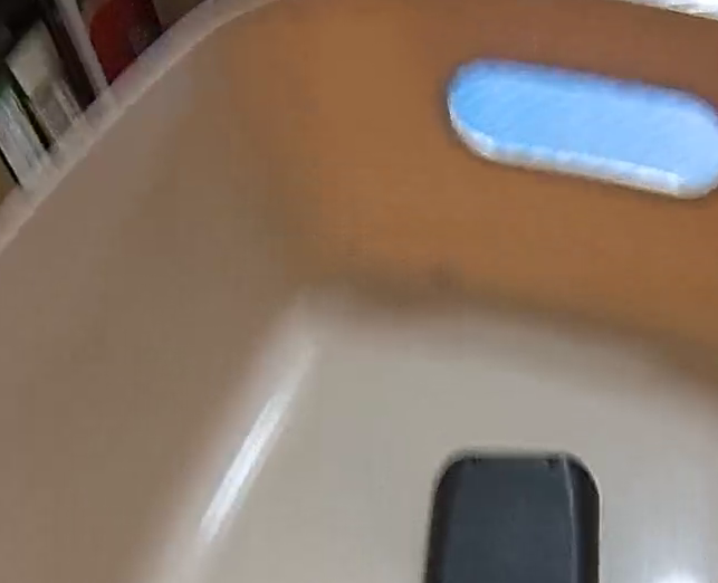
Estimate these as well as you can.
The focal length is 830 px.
<question>Tell me the distance from the viewpoint to pixel (x=640, y=163).
A) 3.6 inches
B) 6.7 inches
C) 12.8 inches</question>
<answer>C) 12.8 inches</answer>
<question>Give me the difference in range between pixel (x=351, y=232) and pixel (x=501, y=522), the first being farther.
A) 1.5 inches
B) 4.0 inches
C) 2.5 inches
D) 1.0 inches</question>
<answer>C) 2.5 inches</answer>
<question>In this image, is pixel (x=179, y=581) over 6 inches away from the camera?
A) Yes
B) No</question>
<answer>A) Yes</answer>
<question>From the camera, how far is pixel (x=644, y=238)?
A) 9.5 inches
B) 5.6 inches</question>
<answer>A) 9.5 inches</answer>
<question>Kindly provide the distance between pixel (x=280, y=491) and pixel (x=351, y=232).
A) 5.2 inches
B) 3.5 inches</question>
<answer>B) 3.5 inches</answer>
<question>What depth does the camera see pixel (x=218, y=437) at?
A) 10.2 inches
B) 18.3 inches</question>
<answer>A) 10.2 inches</answer>
<question>Report the point-to-point distance between pixel (x=501, y=522) and pixel (x=640, y=163).
A) 6.8 inches
B) 11.7 inches
C) 20.1 inches</question>
<answer>A) 6.8 inches</answer>
<question>Distance of pixel (x=280, y=491) from the lens?
A) 10.1 inches
B) 6.6 inches
C) 2.9 inches
D) 4.4 inches</question>
<answer>A) 10.1 inches</answer>
